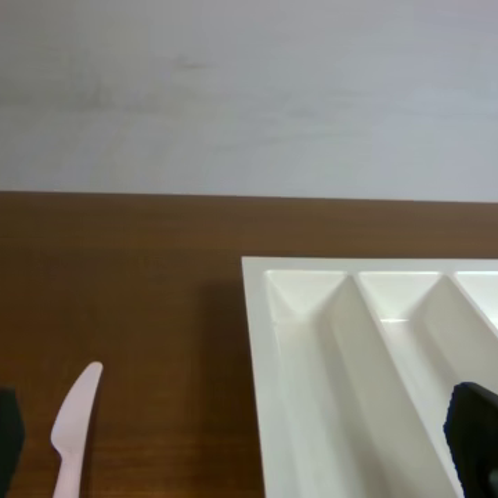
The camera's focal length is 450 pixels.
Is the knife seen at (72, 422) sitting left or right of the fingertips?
Left
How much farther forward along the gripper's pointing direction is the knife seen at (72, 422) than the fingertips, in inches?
5.3 inches
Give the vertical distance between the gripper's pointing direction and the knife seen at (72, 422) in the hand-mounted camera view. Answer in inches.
Down by 5.9 inches
